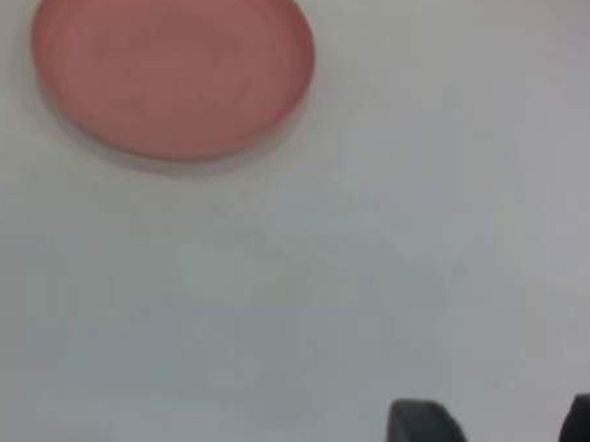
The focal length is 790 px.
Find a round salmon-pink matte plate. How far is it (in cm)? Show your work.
Pixel: (173, 50)
Endpoints: (33, 53), (315, 53)
Apparent size = 315 − 33 = 282 px
True size ≈ 20.5 cm
Distance = focal length × true size / apparent size = 790 × 20.5 / 282 = 57.4 cm
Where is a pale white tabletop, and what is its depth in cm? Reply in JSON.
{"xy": [168, 333], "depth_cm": 47.1}
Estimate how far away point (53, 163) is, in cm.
52.8
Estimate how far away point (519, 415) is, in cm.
46.3
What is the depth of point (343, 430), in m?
0.45
